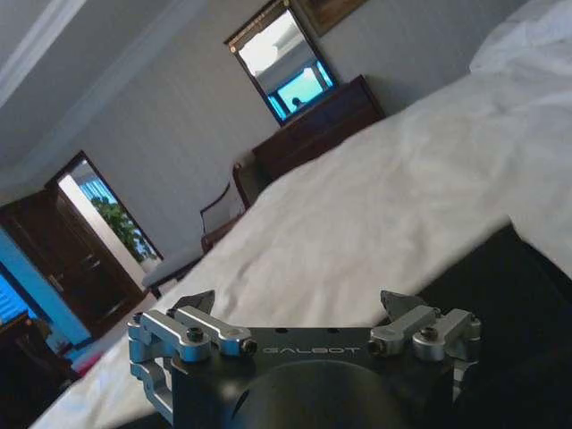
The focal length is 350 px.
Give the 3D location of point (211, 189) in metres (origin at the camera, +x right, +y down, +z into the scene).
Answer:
(-0.814, -0.321, 4.051)

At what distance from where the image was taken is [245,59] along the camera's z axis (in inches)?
133.41

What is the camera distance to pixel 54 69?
313.8cm

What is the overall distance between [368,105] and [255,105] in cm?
124.1

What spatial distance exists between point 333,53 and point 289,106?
631 mm

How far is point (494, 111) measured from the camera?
22.24 inches

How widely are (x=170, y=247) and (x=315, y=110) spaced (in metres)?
2.650

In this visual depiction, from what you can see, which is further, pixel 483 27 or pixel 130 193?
pixel 130 193

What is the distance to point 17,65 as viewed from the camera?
2.902 metres

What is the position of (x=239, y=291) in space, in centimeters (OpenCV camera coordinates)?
(-6.6, 11.7, 55.2)

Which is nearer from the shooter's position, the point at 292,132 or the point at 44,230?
the point at 292,132

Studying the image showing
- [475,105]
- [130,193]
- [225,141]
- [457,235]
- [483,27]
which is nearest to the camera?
[457,235]

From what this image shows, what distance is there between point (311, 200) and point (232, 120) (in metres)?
3.090

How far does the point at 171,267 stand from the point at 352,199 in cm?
339.8

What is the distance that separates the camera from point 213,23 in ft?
11.080

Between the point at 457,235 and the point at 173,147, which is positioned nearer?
the point at 457,235

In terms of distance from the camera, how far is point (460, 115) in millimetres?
650

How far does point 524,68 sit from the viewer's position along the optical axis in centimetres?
74.2

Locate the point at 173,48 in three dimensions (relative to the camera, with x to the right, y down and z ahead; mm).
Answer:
(-1107, -1732, 3564)

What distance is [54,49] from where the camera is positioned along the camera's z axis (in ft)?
9.509

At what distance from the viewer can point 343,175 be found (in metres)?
0.845

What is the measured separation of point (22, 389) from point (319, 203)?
3.230 metres

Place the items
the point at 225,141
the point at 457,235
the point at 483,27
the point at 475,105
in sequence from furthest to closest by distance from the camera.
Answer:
1. the point at 225,141
2. the point at 483,27
3. the point at 475,105
4. the point at 457,235
